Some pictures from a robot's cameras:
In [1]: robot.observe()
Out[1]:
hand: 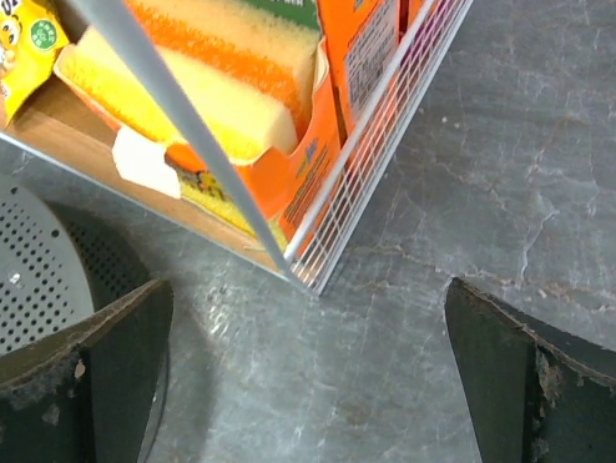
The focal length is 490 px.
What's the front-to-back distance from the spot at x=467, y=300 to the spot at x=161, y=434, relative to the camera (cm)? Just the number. 11.1
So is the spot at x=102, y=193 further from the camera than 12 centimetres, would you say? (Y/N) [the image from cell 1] Y
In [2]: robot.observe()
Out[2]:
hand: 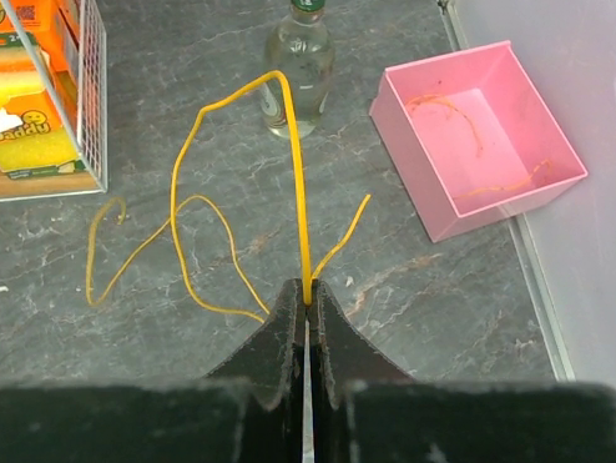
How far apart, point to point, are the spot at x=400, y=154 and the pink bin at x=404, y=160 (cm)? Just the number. 0.9
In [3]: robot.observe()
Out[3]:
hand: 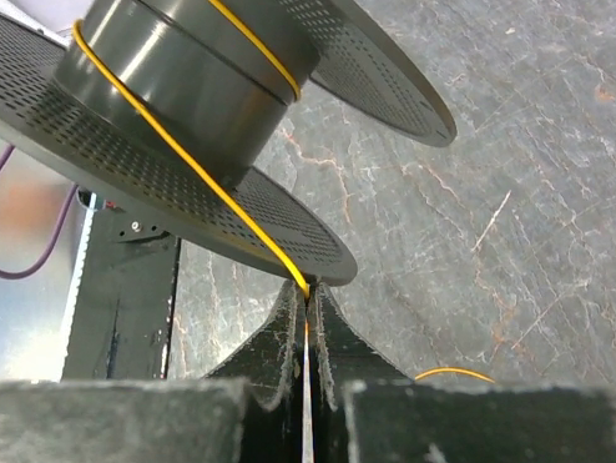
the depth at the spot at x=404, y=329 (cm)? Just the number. 41.1
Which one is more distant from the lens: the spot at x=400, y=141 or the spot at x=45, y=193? spot at x=45, y=193
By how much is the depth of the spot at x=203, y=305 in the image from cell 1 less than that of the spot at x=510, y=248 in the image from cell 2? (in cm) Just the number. 25.5
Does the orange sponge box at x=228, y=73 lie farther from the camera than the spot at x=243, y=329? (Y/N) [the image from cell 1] N
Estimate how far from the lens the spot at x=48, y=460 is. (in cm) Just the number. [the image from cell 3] 3.1
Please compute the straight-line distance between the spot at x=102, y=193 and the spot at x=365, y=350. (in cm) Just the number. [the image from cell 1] 17.2
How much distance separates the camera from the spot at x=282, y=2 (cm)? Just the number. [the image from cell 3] 14.9
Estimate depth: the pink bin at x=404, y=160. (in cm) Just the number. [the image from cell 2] 50.0
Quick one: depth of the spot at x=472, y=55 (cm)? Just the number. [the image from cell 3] 52.2
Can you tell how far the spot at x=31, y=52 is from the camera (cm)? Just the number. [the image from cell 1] 26.3
